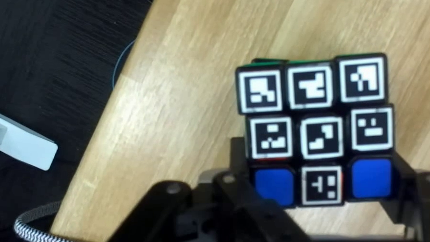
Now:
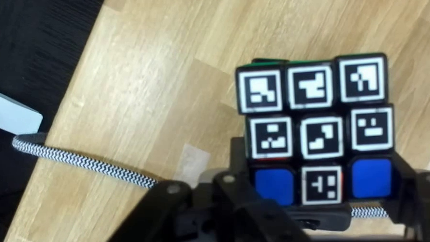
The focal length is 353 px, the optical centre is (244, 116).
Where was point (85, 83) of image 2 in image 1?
[99, 164]
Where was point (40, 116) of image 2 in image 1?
[55, 146]
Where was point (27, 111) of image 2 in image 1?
[42, 141]
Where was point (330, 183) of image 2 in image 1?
moved
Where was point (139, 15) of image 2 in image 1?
[162, 87]
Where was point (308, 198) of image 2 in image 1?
moved
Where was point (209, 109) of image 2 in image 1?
hidden
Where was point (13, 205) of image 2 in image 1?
hidden
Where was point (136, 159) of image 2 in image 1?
out of view
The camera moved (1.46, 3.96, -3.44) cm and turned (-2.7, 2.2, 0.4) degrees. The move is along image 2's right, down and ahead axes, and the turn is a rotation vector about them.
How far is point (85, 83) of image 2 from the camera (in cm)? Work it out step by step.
Same point in image 1: (99, 164)
Lens distortion: small
Corrected for the turn = (99, 164) rotated by (2.7, -2.2, -0.4) degrees = (84, 149)
Parallax in y = 149 - 83 = 66 px
Pixels from centre = 149 - 116 = 33 px
Depth = (focal length * move down - pixels from centre * move ahead) / parallax = (353 * 3.96 - 33 * (-3.44)) / 66 = (1397.88 - (-113.52)) / 66 = 1511.4 / 66 = 22.9 cm
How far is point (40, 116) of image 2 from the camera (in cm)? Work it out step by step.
Same point in image 1: (55, 146)
Lens distortion: small
Corrected for the turn = (55, 146) rotated by (2.7, -2.2, -0.4) degrees = (38, 131)
Parallax in y = 131 - 116 = 15 px
Pixels from centre = 131 - 116 = 15 px
Depth = (focal length * move down - pixels from centre * move ahead) / parallax = (353 * 3.96 - 15 * (-3.44)) / 15 = (1397.88 - (-51.6)) / 15 = 1449.48 / 15 = 96.6 cm
